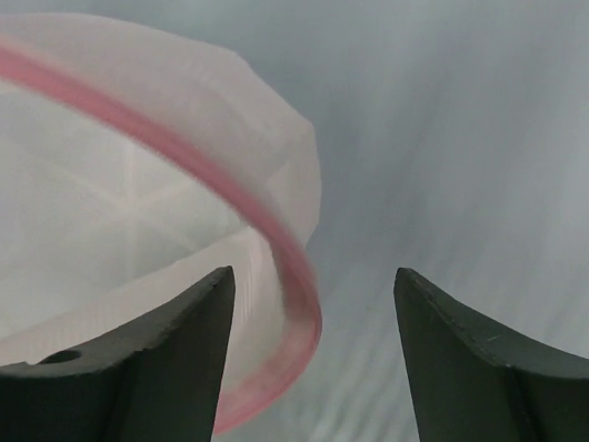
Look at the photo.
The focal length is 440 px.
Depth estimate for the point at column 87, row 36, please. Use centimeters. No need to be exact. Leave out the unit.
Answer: 22
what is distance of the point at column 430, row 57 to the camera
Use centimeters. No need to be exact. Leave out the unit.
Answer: 19
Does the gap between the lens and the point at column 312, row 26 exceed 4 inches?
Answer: Yes
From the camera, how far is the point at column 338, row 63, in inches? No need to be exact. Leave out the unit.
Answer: 8
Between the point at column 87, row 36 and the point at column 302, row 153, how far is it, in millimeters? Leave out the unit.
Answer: 123
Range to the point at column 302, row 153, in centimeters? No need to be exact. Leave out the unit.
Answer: 20
